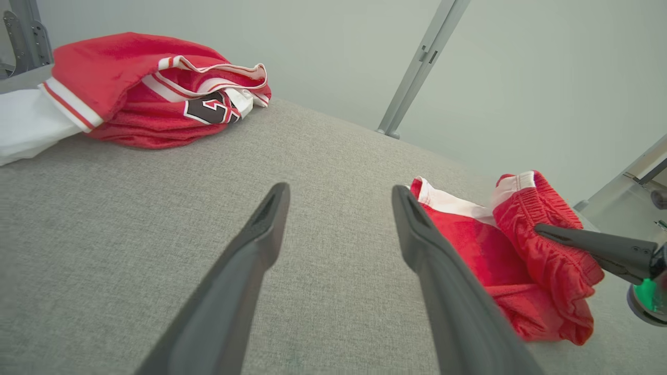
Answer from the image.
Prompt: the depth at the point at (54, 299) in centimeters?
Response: The camera sees the point at (54, 299) at a depth of 13.8 centimetres.

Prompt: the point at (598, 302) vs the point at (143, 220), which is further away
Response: Between the point at (598, 302) and the point at (143, 220), the greater distance from the camera belongs to the point at (598, 302).

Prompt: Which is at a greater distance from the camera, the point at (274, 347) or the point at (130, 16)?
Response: Of the point at (274, 347) and the point at (130, 16), the one farther from the camera is the point at (130, 16).

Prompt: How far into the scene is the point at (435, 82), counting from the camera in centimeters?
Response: The point at (435, 82) is at a depth of 70.5 centimetres.

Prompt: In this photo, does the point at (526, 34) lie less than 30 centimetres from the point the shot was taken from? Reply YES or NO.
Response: NO

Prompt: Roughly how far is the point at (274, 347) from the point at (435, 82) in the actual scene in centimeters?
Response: Going straight from the point at (274, 347) to the point at (435, 82) covers 73.8 centimetres.

